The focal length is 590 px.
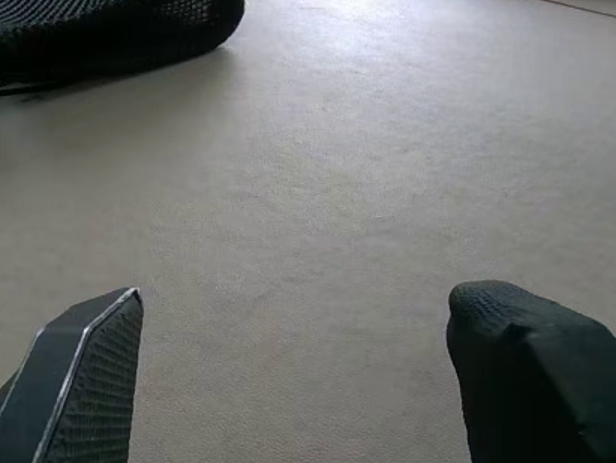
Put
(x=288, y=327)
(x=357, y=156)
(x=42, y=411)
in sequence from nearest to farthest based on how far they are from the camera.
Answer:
(x=42, y=411), (x=288, y=327), (x=357, y=156)

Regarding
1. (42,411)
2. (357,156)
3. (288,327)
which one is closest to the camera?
(42,411)

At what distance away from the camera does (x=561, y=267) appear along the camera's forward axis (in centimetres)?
17.4

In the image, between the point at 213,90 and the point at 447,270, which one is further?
the point at 213,90

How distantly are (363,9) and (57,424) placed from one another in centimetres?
28.1

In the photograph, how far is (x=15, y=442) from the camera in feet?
0.18

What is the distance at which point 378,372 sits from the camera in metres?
0.14

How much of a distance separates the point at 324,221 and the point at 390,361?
0.176 ft

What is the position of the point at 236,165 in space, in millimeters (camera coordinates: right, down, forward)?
(-25, -22, 204)

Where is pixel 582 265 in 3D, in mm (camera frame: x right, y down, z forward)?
(76, 10, 175)

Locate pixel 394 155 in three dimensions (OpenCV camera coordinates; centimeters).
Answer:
(2.9, -2.6, 21.1)

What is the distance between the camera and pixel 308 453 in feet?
0.41

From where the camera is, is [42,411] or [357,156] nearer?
[42,411]

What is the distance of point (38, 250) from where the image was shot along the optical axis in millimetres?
167

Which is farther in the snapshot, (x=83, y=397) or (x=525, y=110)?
(x=525, y=110)

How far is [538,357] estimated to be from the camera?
0.231 feet

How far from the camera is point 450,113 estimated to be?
0.764ft

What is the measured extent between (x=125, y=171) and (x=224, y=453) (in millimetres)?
111

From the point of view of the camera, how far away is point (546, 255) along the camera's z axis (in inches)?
6.96

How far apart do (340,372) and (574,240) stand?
0.09 m

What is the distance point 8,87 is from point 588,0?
27.4 centimetres

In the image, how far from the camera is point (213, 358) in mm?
141

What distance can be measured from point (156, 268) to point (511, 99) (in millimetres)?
155
